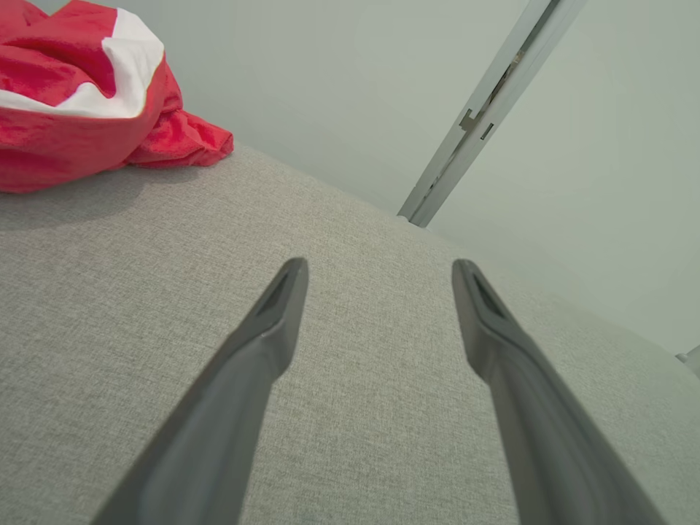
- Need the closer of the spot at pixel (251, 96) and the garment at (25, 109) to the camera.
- Going with the garment at (25, 109).
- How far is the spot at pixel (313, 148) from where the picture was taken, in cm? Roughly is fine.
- Approximately 71 cm.
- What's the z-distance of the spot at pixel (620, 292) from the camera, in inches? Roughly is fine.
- The depth is 35 in.
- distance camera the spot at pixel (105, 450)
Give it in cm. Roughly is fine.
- About 16 cm from the camera.
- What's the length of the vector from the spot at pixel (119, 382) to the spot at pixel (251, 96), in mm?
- I get 616 mm.
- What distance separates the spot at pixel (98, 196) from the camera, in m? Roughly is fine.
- Roughly 0.26 m from the viewpoint.
